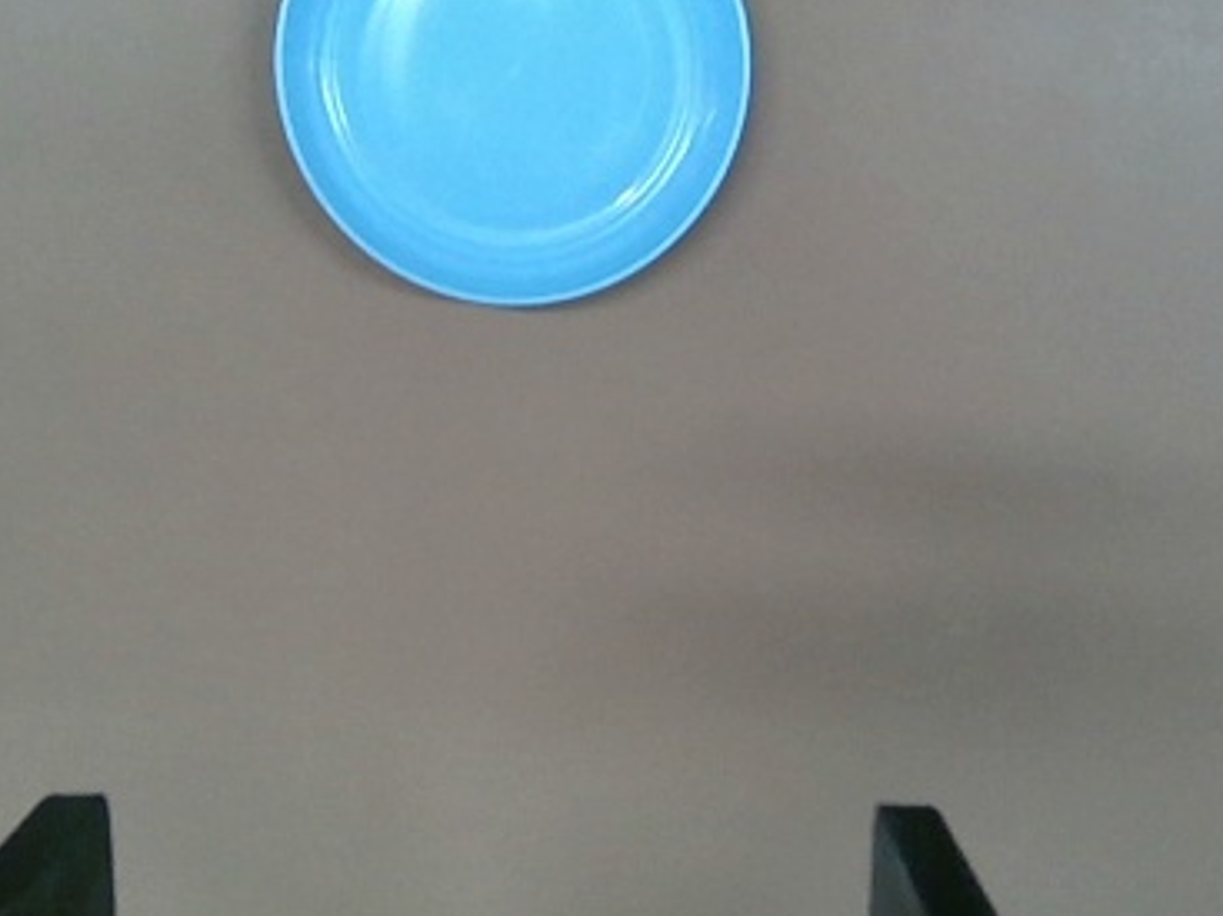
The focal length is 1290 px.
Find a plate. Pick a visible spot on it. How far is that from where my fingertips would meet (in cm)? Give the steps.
Where the fingertips would meet: pixel (503, 827), depth ~ 16.4 cm
Plate: pixel (508, 28), depth ~ 55.4 cm
Forward = object depth - fingertip depth = 55.4 - 16.4 = 39.0 cm
Right of the fingertips ~ -2.4 cm
Down from the fingertips ~ -20.2 cm
Distance = sqrt(forward**2 + right**2 + down**2) = sqrt(39.0**2 + (-2.4)**2 + (-20.2)**2) = 44.0 cm
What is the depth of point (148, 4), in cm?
55.2
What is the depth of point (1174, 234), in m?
0.596
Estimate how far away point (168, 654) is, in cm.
61.3
